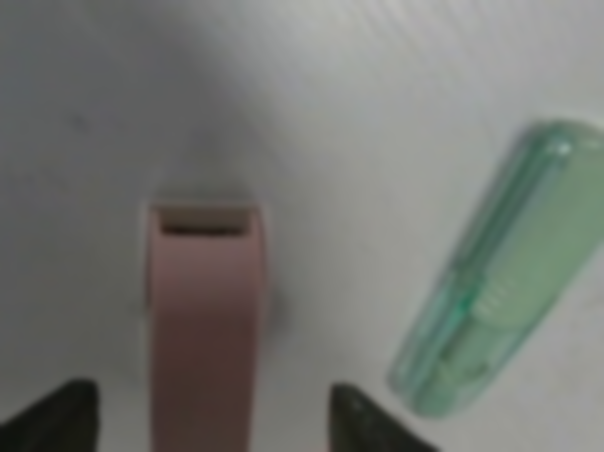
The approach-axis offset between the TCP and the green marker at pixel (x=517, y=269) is 1.0 inches.
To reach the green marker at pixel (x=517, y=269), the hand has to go right.
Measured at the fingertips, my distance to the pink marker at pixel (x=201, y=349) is 0.8 inches.
